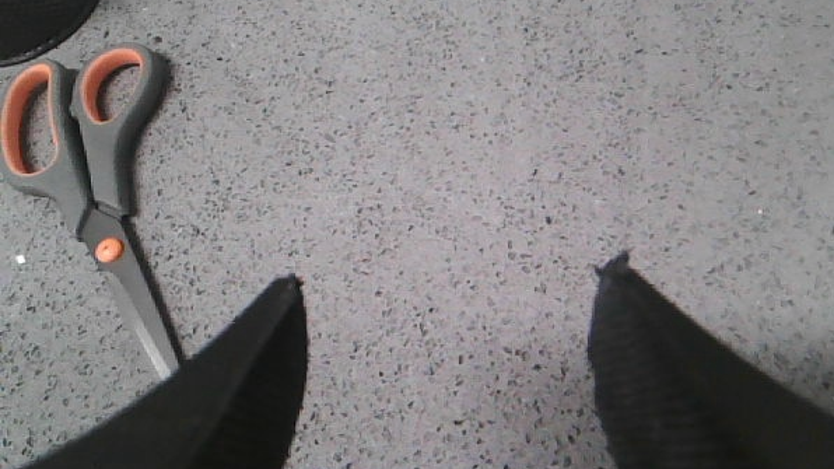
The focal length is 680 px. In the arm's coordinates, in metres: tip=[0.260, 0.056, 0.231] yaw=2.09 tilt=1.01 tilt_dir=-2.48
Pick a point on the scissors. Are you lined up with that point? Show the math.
Scissors: pixel (86, 177)
Going straight down, the gripper lands at: (542, 456)
Error right in the picture ≈ -0.180 m
Error up in the picture ≈ 0.119 m
Picture right, in the arm's axes = (cos(yaw), sin(yaw)) = (cos(2.09), sin(2.09)) = (-0.496, 0.868)
Picture up, in the arm's axes = (-sin(yaw), cos(yaw)) = (-0.868, -0.496)
Move = error right × picture right + error up × picture up = -0.180 × (-0.496, 0.868) + 0.119 × (-0.868, -0.496) = (-0.014, -0.215) m
Target = tip + move = (0.260, 0.056) + (-0.014, -0.215) = (0.246, -0.159) m
Length of the move = √((-0.014)² + (-0.215)²) = 0.215 m
Lined up (within 0.02 m)? 0.215 ≥ 0.02, so no
